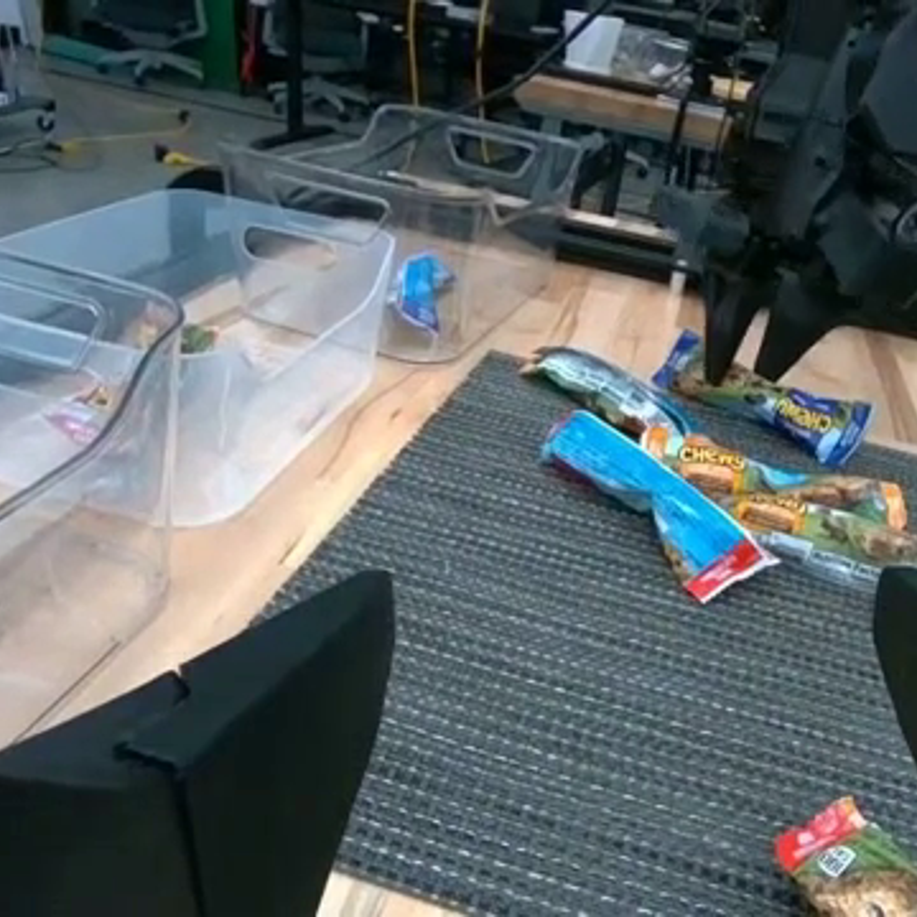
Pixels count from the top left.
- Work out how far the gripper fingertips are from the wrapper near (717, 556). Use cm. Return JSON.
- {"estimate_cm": 25.2}
